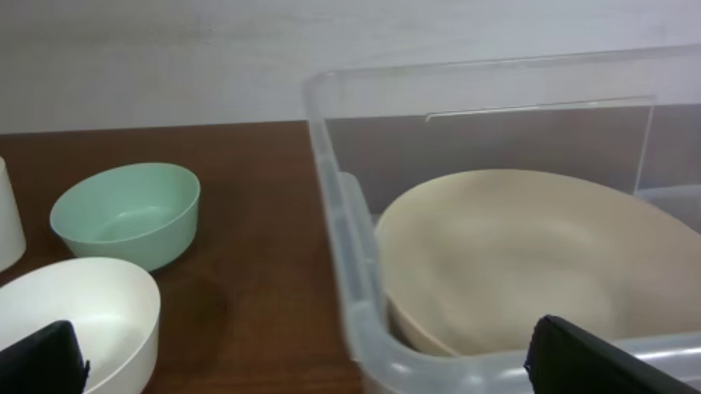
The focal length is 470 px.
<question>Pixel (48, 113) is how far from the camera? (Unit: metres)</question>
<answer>Maybe 0.597 m.</answer>
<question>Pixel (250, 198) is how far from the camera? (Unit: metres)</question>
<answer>Maybe 0.458 m.</answer>
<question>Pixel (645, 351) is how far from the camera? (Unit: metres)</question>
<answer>Maybe 0.152 m.</answer>
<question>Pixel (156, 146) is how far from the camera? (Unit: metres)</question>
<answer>Maybe 0.562 m.</answer>
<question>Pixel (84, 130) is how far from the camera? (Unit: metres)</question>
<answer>Maybe 0.612 m.</answer>
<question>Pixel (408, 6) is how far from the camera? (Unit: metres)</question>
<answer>Maybe 0.560 m.</answer>
